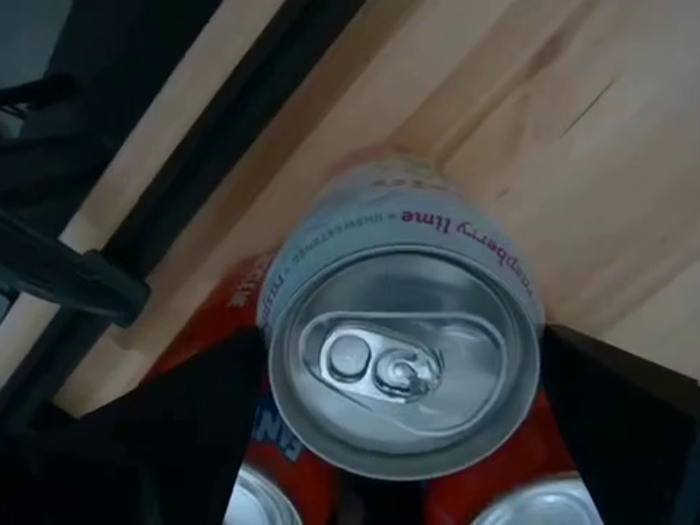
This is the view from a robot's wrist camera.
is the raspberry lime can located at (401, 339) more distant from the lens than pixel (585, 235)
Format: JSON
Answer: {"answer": false}
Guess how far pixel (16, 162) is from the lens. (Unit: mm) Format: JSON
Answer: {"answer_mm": 215}
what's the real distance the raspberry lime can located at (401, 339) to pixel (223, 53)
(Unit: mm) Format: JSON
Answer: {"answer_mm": 138}
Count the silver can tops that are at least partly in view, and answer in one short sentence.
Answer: There are three silver can tops in view.
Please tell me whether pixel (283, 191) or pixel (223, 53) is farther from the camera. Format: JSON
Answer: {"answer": "pixel (283, 191)"}
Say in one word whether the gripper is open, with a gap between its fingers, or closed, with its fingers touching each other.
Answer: Open
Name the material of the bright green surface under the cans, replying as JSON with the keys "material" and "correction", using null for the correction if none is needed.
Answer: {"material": "wood", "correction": "The surface is light brown, not bright green."}
